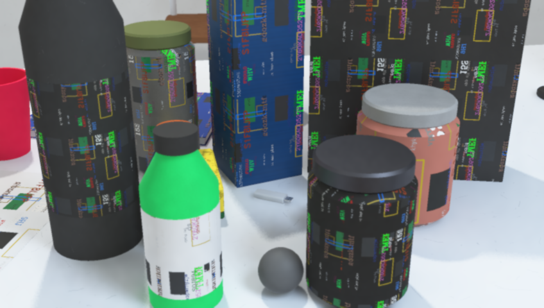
the jar at column 360, row 221 distance from viewpoint (millimeters):
429
pixel column 25, row 101 distance from viewpoint (millimeters):
701
pixel column 448, row 191 distance from viewpoint (millimeters):
573
the ball at column 280, row 270 distance from viewpoint (millimeters):
466
the plug at column 272, row 196 distance from viewpoint (millimeters):
616
pixel column 339, row 271 distance from viewpoint (millimeters):
449
the jar at column 360, row 221 → pixel column 339, row 271 length (millimeters):
44
